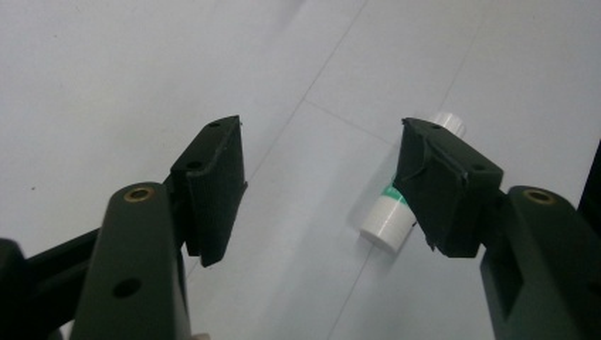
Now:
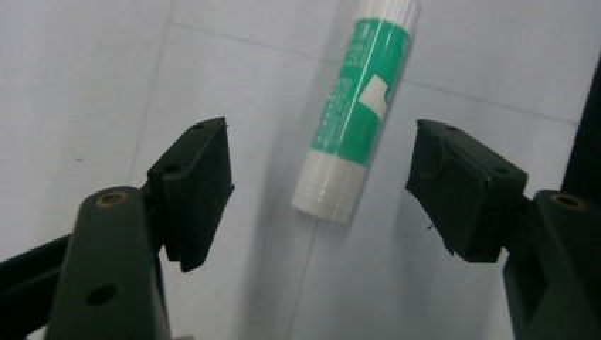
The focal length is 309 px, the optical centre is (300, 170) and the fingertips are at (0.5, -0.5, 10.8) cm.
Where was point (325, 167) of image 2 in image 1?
[390, 207]
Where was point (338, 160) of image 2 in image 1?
[399, 204]
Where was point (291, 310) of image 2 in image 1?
[335, 317]
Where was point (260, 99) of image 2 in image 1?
[348, 160]
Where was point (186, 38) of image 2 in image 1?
[309, 111]
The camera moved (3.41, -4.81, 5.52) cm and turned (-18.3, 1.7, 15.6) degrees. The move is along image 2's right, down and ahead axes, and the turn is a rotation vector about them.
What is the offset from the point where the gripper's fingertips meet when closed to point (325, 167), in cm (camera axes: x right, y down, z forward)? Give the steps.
In image 1: (390, 207)
Lens distortion: small
Corrected for the turn = (390, 207) rotated by (18.3, -1.7, -15.6) degrees = (375, 84)
Disparity in y = 84 − 167 = -83 px
Pixels from centre = 84 − 170 = -86 px
Depth = (focal length × move down − pixels from centre × move ahead) ÷ disparity = (309 × (-4.81) − (-86) × 5.52) ÷ (-83) = (-1486.29 − (-474.72)) ÷ (-83) = -1011.57 ÷ (-83) = 12.2 cm
Right of the camera = (x − centre x) × depth ÷ focal length = (325 − 300) × 12.2 ÷ 309 = 1.0 cm
Down from the camera = (y − centre y) × depth ÷ focal length = (167 − 170) × 12.2 ÷ 309 = -0.1 cm
Offset = (right, down, depth) − fingertips = (1.0, -0.1, 12.2) − (0.5, -0.5, 10.8) = (0.5, 0.4, 1.4) cm
Would closing now pinch that exact spot? maybe
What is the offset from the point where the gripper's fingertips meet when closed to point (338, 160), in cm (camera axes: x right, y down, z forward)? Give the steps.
In image 1: (399, 204)
Lens distortion: small
Corrected for the turn = (399, 204) rotated by (18.3, -1.7, -15.6) degrees = (384, 78)
Disparity in y = 78 − 160 = -82 px
Pixels from centre = 78 − 170 = -92 px
Depth = (focal length × move down − pixels from centre × move ahead) ÷ disparity = (309 × (-4.81) − (-92) × 5.52) ÷ (-82) = (-1486.29 − (-507.84)) ÷ (-82) = -978.45 ÷ (-82) = 11.9 cm
Right of the camera = (x − centre x) × depth ÷ focal length = (338 − 300) × 11.9 ÷ 309 = 1.5 cm
Down from the camera = (y − centre y) × depth ÷ focal length = (160 − 170) × 11.9 ÷ 309 = -0.4 cm
Offset = (right, down, depth) − fingertips = (1.5, -0.4, 11.9) − (0.5, -0.5, 10.8) = (1.0, 0.1, 1.1) cm
Would closing now pinch that exact spot? maybe
